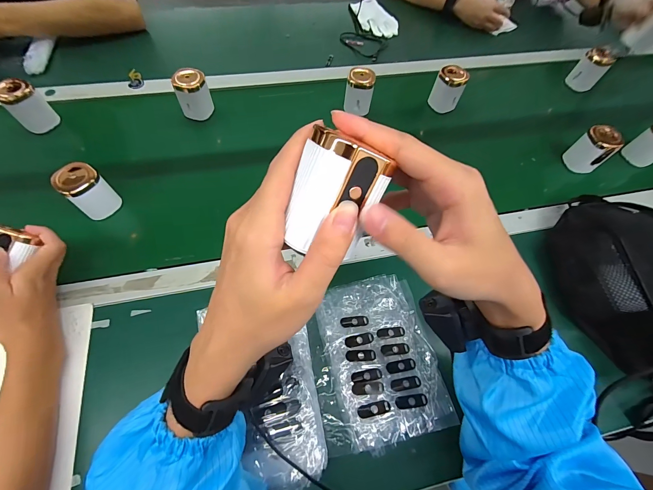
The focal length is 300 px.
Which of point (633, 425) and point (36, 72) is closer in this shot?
point (633, 425)

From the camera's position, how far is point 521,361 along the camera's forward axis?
0.804 feet

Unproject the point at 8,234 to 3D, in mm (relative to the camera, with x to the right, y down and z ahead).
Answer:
(-380, -12, 359)

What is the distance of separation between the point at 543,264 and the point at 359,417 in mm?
376

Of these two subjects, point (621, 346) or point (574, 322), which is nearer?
point (621, 346)

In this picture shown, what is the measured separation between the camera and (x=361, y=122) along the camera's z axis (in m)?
0.19

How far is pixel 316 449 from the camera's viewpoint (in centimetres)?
33.6

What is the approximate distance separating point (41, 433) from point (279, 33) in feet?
2.94

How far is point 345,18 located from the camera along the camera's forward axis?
2.658 feet

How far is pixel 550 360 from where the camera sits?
0.24 meters

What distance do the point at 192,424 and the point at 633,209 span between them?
69.0 cm

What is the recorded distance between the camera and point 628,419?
397 mm

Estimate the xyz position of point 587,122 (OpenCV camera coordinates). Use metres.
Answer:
(0.738, -0.345, 0.852)

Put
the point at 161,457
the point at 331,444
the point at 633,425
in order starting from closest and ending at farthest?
the point at 161,457 < the point at 331,444 < the point at 633,425

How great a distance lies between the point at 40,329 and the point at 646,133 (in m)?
1.08

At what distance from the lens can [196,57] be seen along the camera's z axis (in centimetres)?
82.1

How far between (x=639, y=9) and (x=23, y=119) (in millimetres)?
1220

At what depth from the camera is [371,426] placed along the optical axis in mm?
365

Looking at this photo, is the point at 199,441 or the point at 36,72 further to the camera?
the point at 36,72

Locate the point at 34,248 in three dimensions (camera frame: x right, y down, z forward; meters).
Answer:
(-0.367, 0.005, 0.378)

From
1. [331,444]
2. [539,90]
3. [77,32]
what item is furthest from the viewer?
[539,90]

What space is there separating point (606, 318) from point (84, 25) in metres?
1.15

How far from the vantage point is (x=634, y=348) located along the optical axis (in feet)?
1.32
